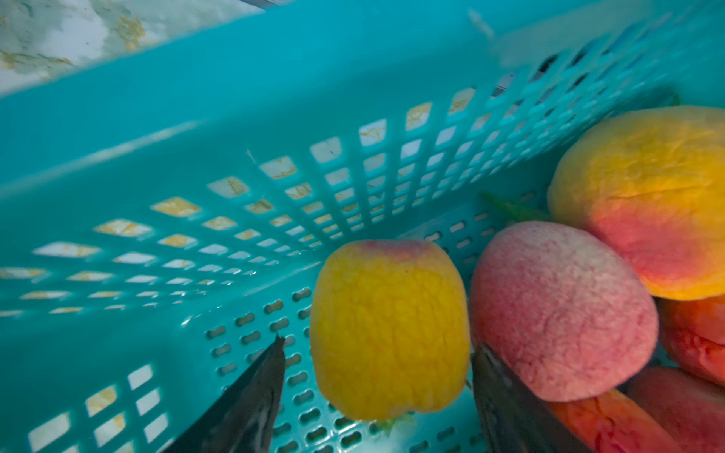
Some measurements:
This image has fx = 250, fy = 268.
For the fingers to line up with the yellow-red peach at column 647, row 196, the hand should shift 4.1 in right.
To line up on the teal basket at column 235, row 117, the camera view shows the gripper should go up.
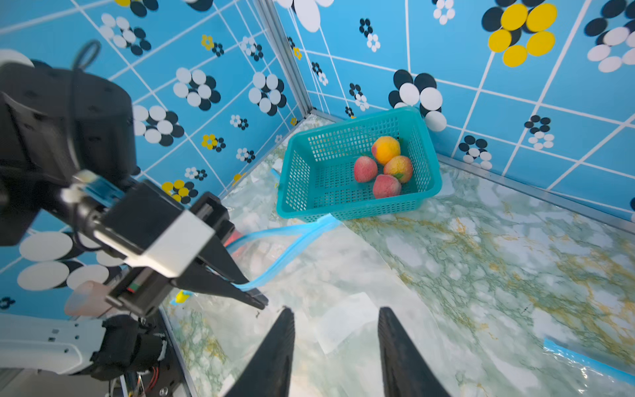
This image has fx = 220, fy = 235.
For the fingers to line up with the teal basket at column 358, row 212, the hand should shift 2.4 in right.
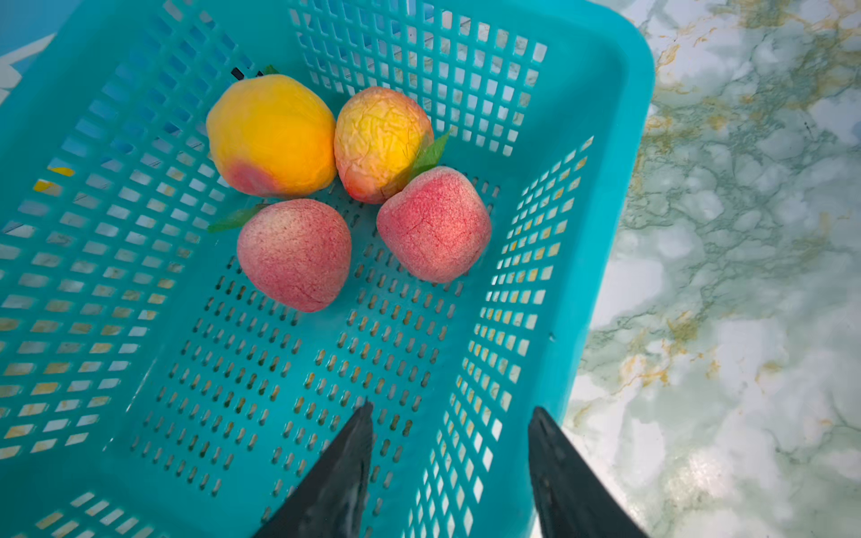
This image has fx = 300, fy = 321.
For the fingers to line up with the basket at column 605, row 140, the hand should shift 2.8 in right.
